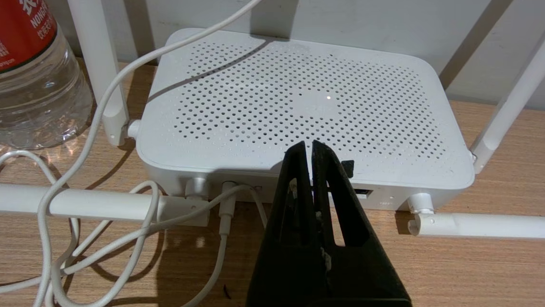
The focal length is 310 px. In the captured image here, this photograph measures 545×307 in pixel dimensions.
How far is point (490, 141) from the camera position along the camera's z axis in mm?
202

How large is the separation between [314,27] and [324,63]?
0.041m

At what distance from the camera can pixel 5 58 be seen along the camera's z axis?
157mm

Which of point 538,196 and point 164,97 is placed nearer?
point 164,97

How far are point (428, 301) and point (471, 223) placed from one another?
0.174ft

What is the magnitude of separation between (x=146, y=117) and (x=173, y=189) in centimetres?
4.5

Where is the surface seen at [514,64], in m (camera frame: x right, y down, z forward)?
(0.211, -0.078, 0.269)

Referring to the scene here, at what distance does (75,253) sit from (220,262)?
3.12 inches

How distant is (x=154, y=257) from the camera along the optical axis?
17.7 cm

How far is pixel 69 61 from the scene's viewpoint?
0.635 feet

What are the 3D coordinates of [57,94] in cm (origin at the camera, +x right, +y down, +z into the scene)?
(-12.9, -3.5, 19.1)

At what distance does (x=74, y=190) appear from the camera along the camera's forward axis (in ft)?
0.545

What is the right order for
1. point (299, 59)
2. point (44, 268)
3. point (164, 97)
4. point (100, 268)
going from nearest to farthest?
point (44, 268)
point (100, 268)
point (164, 97)
point (299, 59)

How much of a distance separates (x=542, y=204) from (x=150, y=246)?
28.0cm

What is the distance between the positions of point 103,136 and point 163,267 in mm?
103

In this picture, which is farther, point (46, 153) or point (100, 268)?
point (46, 153)

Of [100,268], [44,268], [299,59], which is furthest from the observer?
[299,59]

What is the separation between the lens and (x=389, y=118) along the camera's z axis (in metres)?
0.206

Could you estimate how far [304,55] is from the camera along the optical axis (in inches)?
9.20

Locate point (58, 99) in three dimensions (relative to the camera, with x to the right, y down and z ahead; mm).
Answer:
(-130, -33, 194)

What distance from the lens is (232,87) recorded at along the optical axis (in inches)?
8.13

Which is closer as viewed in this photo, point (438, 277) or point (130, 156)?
point (438, 277)

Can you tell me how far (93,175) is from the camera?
0.659 ft
